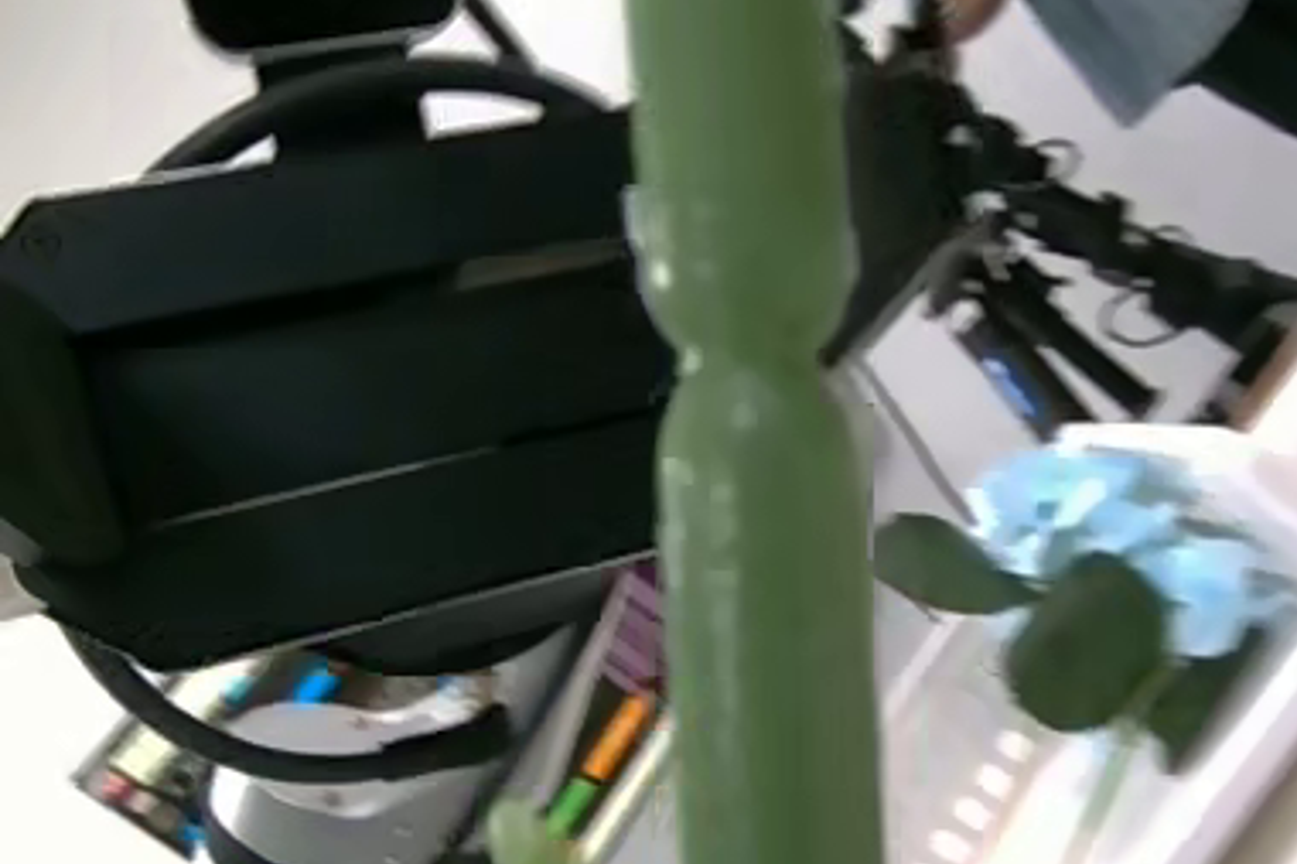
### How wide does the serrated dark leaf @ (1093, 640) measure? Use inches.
Somewhere near 3.4 in.

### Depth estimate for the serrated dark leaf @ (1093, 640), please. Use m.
Roughly 0.653 m from the viewpoint.

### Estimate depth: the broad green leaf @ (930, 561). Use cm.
The camera is 67.2 cm from the broad green leaf @ (930, 561).

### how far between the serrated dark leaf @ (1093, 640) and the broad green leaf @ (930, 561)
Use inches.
Roughly 3.5 in.

